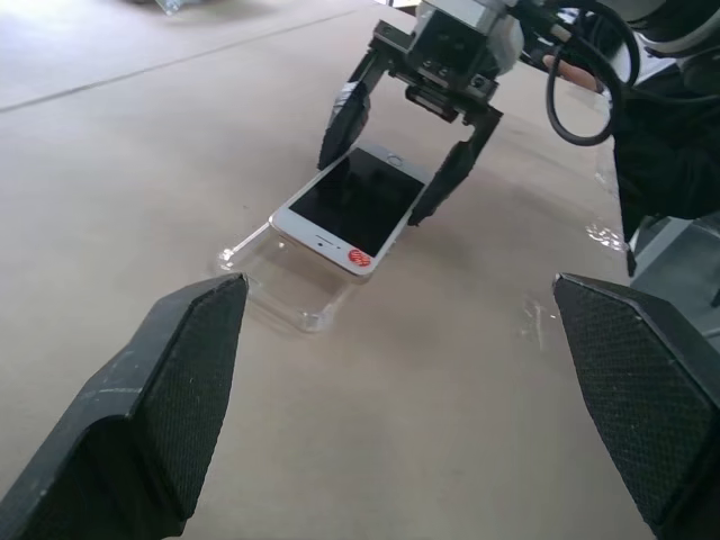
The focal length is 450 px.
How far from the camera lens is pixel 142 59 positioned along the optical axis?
34.2 cm

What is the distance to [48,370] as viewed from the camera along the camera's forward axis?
155mm

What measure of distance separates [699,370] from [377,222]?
193mm

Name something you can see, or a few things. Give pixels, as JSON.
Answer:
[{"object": "clear plastic phone case", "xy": [281, 295]}]

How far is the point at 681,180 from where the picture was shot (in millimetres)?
899

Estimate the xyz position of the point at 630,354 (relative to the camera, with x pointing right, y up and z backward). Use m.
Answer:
(0.045, -0.014, -0.073)

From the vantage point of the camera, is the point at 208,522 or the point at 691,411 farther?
the point at 208,522

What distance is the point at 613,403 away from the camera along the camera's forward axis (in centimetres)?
7.8

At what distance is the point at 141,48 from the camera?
0.353 m

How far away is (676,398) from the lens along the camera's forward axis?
0.207ft

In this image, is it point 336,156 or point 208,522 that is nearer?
point 208,522

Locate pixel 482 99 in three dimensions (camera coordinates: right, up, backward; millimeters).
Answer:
(71, 101, -258)

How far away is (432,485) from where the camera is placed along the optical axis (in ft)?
0.531

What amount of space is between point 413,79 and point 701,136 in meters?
0.899

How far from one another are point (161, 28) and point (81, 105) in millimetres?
152

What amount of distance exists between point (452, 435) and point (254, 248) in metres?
0.131

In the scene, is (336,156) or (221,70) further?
(221,70)

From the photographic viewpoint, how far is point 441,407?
188 millimetres
